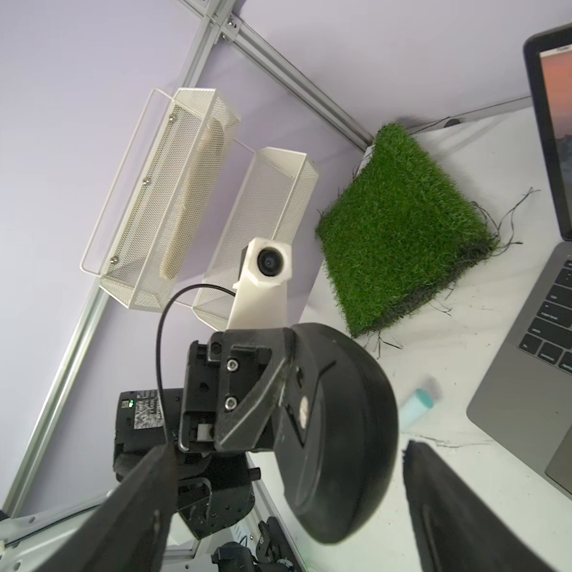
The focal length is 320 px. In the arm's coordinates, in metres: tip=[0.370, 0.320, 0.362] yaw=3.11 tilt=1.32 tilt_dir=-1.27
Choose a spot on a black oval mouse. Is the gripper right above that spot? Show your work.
Black oval mouse: at (339, 421)
Spot straight below the gripper: (312, 467)
Error right in the image ≈ 0.013 m
Error up in the image ≈ 0.010 m
Image right, in the arm's axes = (cos(yaw), sin(yaw)) = (cos(3.11), sin(3.11)) = (-1.000, 0.032)
Image up, in the arm's axes = (-sin(yaw), cos(yaw)) = (-0.032, -1.000)
Move = error right × image right + error up × image up = 0.013 × (-1.000, 0.032) + 0.010 × (-0.032, -1.000) = (-0.013, -0.010) m
Target = tip + move = (0.370, 0.320) + (-0.013, -0.010) = (0.357, 0.310) m
Distance to move = √((-0.013)² + (-0.010)²) = 0.016 m
Lined up (within 0.02 m)? 0.016 < 0.02, so yes
